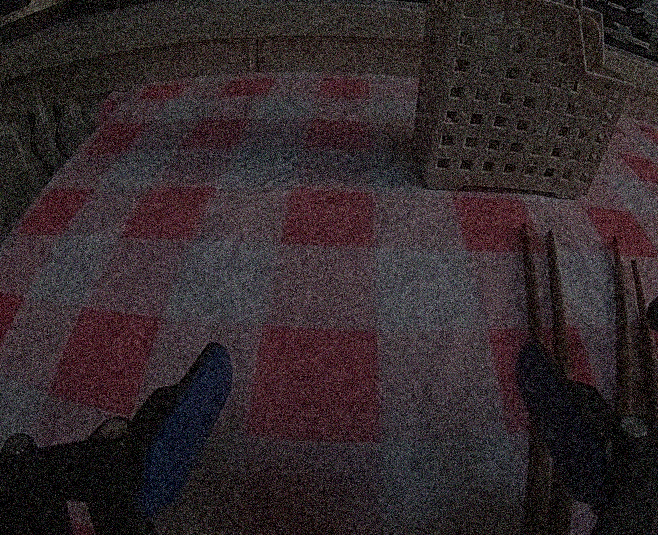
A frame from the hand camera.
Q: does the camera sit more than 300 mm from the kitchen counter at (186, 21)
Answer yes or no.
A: yes
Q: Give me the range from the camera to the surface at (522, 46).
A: That's 188 mm.
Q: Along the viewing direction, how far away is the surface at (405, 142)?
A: Its depth is about 323 mm.
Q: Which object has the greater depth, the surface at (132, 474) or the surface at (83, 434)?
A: the surface at (83, 434)
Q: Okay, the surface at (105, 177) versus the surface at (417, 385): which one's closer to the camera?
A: The surface at (417, 385) is closer.
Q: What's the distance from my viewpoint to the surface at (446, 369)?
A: Approximately 174 mm.
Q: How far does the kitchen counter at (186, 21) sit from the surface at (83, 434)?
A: I'd say 440 mm.
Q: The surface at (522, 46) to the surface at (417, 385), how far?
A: Close to 202 mm.
